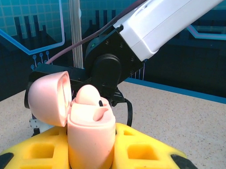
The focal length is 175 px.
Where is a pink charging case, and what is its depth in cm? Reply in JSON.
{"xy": [91, 143], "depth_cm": 6.5}
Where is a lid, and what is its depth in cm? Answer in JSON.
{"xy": [49, 98], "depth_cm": 6.8}
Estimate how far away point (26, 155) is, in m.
0.063
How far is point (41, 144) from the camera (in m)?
0.070
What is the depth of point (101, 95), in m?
0.224
